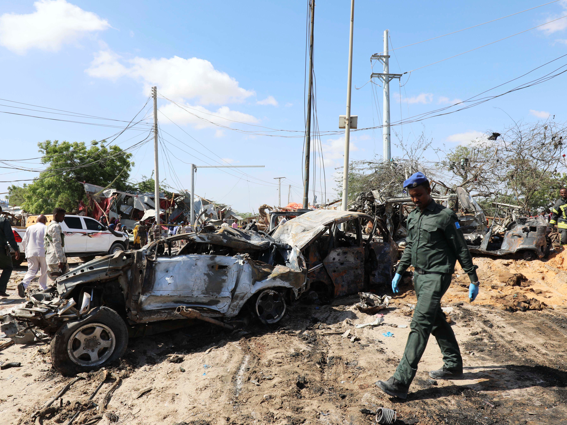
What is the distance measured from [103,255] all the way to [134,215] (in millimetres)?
10555

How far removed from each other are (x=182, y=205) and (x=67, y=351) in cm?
2344

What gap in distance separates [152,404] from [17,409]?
1252mm

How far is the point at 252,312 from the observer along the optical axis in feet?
18.2

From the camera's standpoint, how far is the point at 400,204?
1070 cm

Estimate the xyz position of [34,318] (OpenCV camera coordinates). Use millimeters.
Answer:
(-2729, 1168, 4187)

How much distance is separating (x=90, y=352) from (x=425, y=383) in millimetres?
3625

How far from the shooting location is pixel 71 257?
13325 mm

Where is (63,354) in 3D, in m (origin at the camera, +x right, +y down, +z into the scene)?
(-2.37, 1.54, 4.12)

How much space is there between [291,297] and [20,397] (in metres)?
3.54

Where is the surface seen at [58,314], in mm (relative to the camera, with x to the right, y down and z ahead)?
(-2458, 1114, 4166)

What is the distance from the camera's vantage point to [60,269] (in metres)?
6.93

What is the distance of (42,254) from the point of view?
715 cm

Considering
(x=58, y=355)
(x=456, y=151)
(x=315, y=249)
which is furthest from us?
(x=456, y=151)

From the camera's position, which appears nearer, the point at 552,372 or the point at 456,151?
the point at 552,372

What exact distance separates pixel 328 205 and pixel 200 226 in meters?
10.0

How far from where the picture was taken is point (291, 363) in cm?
424

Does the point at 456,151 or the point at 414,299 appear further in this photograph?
the point at 456,151

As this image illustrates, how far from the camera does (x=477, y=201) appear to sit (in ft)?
48.9

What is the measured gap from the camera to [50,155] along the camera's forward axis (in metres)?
23.5

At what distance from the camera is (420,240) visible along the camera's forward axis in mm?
3434

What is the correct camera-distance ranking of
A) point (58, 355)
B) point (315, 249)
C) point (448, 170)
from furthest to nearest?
point (448, 170) → point (315, 249) → point (58, 355)
